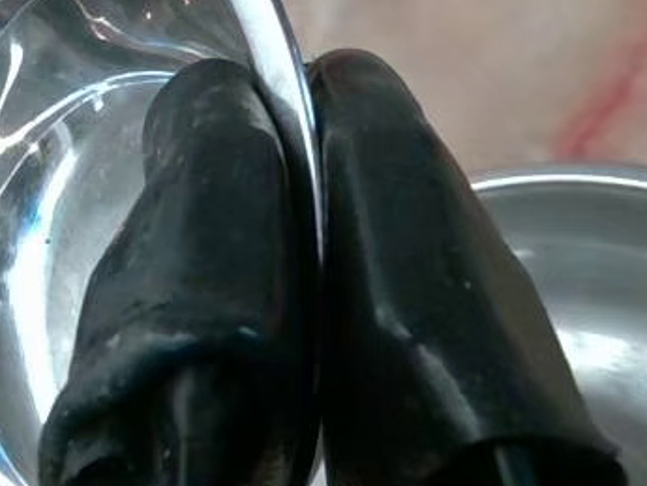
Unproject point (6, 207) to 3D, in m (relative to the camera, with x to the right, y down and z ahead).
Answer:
(-0.072, -0.008, 0.167)

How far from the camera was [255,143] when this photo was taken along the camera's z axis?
6.9 cm

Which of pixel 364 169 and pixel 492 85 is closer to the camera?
pixel 364 169

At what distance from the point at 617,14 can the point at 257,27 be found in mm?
188

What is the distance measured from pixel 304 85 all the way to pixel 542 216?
10.5cm

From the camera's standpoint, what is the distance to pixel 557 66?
239 mm

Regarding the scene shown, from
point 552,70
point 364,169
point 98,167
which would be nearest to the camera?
point 364,169

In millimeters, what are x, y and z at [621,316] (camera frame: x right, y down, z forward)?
(62, 15, 165)

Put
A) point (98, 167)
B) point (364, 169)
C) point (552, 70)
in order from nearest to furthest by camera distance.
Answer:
1. point (364, 169)
2. point (98, 167)
3. point (552, 70)

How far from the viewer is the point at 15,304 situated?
0.166 m

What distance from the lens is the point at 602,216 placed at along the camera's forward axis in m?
0.161

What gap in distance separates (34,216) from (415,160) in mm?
121

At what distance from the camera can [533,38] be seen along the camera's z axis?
0.250 meters

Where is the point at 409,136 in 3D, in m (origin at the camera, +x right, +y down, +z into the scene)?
(0.008, -0.010, 0.071)

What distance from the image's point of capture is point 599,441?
0.069 meters

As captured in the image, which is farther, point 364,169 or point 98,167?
point 98,167

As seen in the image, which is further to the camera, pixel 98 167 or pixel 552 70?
pixel 552 70

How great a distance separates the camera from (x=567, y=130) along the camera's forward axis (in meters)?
0.225

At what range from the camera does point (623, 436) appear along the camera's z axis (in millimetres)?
159

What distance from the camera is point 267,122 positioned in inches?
2.90

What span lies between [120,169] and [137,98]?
0.015 meters

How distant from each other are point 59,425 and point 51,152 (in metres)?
0.111
